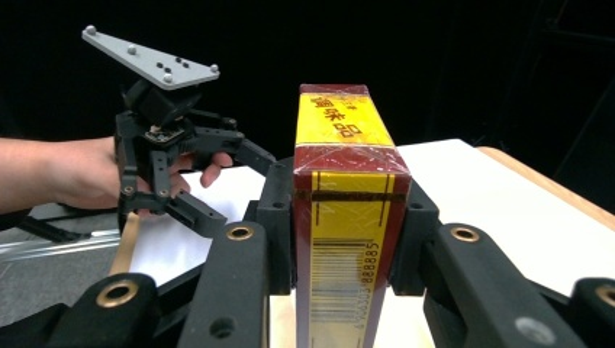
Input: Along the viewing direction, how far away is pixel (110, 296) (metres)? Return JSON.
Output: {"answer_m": 0.058}
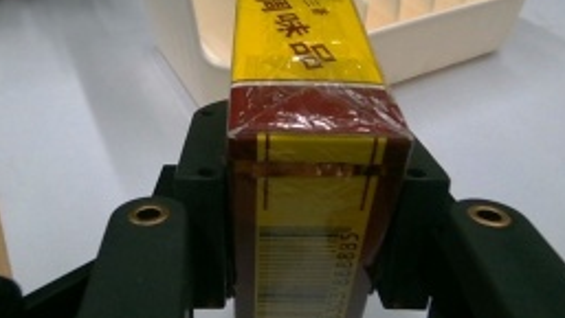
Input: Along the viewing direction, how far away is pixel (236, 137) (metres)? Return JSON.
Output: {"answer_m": 0.069}
